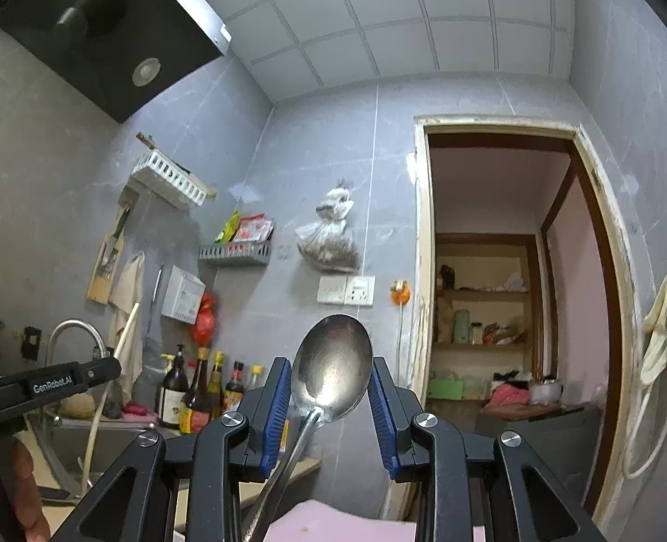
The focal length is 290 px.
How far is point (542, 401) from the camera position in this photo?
3.326 feet

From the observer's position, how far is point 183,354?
2.718 ft

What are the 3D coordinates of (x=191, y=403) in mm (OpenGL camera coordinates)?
(-388, -355, -651)

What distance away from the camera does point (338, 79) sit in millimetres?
1233

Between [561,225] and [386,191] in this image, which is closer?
[386,191]

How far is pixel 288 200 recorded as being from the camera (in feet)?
3.52

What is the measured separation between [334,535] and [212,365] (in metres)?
0.74

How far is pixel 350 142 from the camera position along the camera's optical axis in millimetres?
1081

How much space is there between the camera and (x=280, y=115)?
134.9 cm

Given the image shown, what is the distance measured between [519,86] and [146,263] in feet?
5.48

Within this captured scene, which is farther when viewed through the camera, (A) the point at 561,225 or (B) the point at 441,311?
(B) the point at 441,311

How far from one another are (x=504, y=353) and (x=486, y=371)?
0.20 meters

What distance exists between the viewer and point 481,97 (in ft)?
3.13

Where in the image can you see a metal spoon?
(332, 361)

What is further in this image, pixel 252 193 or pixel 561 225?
pixel 561 225

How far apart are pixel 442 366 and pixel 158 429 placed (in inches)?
70.89

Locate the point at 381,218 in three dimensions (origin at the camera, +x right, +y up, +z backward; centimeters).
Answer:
(15.5, 17.1, -90.4)

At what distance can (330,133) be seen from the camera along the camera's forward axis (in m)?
1.14
